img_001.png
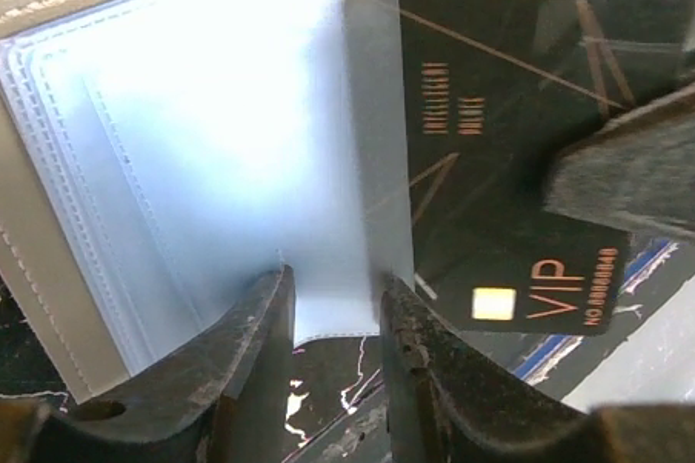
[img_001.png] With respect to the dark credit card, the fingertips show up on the left side of the frame.
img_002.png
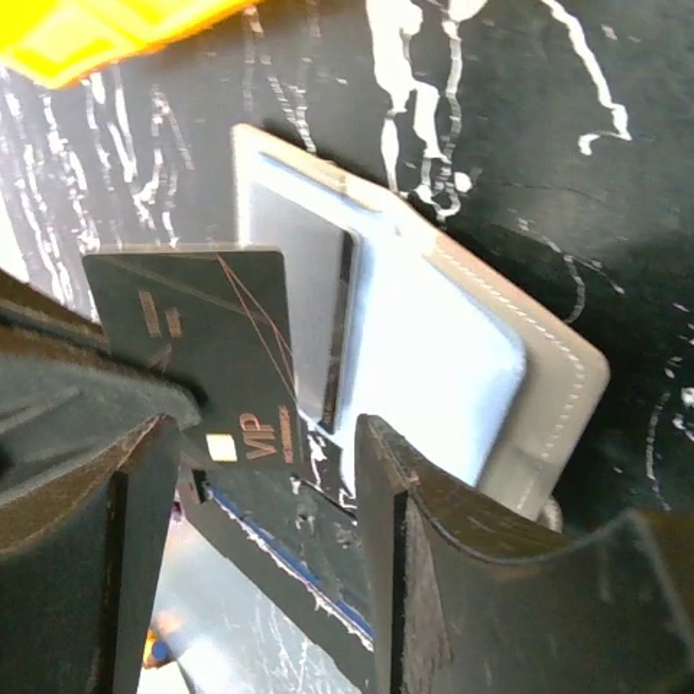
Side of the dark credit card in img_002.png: left.
